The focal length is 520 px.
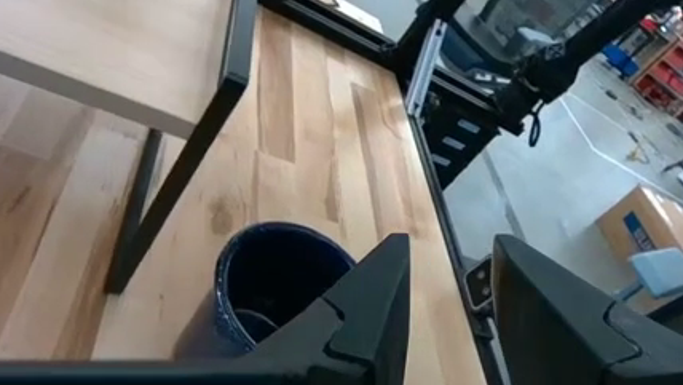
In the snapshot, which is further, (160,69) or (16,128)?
(16,128)

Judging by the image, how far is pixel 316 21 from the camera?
749 millimetres

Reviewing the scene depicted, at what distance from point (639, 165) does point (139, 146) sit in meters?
4.861

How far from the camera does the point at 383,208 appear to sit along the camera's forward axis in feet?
1.815

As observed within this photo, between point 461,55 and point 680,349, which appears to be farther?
point 461,55

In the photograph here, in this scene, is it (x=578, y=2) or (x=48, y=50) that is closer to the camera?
(x=48, y=50)

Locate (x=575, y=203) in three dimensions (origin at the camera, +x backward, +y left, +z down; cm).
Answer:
(-307.9, -146.7, 7.3)

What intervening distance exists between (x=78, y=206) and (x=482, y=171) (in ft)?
8.212

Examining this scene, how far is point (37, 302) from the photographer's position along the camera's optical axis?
31.6 cm

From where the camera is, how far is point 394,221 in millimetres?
548

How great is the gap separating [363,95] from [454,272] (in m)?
0.286

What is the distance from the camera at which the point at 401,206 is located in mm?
574

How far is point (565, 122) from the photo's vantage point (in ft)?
13.380

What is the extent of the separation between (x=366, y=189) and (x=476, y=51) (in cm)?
209.5

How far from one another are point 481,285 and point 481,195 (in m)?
2.085

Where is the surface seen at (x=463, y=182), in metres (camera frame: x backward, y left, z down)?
(-2.504, -0.608, -0.047)

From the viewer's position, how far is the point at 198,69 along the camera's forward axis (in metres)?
0.285

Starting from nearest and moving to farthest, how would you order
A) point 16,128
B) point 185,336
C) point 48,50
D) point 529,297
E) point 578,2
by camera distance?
point 529,297 → point 48,50 → point 185,336 → point 16,128 → point 578,2

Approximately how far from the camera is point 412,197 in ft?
1.966

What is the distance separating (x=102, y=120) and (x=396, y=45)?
0.494 meters

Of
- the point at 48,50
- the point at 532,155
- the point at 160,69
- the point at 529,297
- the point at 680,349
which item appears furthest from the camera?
the point at 532,155

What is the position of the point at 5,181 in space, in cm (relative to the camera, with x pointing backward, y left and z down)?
(-35.6, 21.0, -0.8)

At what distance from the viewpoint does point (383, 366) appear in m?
0.071
